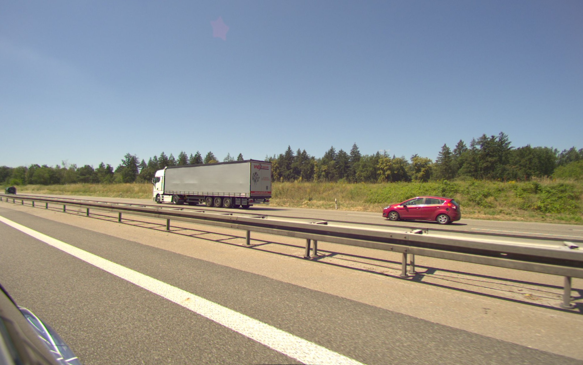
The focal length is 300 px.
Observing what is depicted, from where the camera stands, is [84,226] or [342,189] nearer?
[84,226]

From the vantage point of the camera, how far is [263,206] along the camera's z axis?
26.2 meters

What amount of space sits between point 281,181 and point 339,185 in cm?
1100

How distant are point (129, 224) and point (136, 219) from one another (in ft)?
5.18

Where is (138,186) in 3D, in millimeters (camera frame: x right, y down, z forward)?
(-30385, 993, 61932)

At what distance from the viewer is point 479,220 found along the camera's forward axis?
46.8 ft

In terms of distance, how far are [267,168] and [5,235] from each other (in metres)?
16.0

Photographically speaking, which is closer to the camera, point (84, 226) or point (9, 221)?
point (84, 226)

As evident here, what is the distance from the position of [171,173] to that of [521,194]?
31044 mm

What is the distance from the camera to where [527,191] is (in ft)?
73.0

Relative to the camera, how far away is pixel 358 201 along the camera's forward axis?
96.0 ft

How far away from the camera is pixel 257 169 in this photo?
2370cm

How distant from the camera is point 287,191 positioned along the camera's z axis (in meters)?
24.7

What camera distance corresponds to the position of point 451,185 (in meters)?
25.7

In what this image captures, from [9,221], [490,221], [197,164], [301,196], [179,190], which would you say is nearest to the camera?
[9,221]

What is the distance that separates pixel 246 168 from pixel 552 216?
21.3 metres

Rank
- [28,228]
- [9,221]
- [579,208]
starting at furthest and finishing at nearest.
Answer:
[579,208]
[9,221]
[28,228]

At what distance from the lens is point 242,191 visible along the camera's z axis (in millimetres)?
24640

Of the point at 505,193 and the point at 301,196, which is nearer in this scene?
the point at 505,193

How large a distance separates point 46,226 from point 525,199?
91.2ft

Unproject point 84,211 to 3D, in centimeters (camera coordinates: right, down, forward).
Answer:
(-1151, 166, 1720)

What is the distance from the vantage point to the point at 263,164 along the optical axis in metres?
23.1

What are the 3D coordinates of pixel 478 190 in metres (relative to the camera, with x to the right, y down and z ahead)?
(15.18, 0.71, 24.03)
